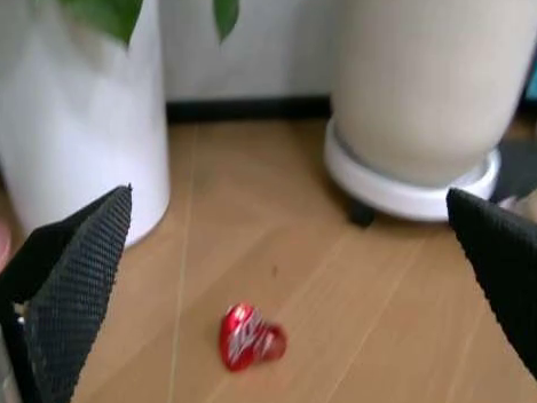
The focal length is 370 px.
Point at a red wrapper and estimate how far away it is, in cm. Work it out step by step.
Location: (251, 340)
Opposite edges: (218, 343), (277, 325)
Size in the image = √((277 − 218)² + (343 − 325)²) = 62 px
True size ≈ 10.2 cm
Depth = focal length × true size ÷ size in the image = 370 × 10.2 ÷ 62 = 60.9 cm
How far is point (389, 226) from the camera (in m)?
0.852
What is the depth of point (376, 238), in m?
0.825
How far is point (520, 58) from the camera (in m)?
0.646
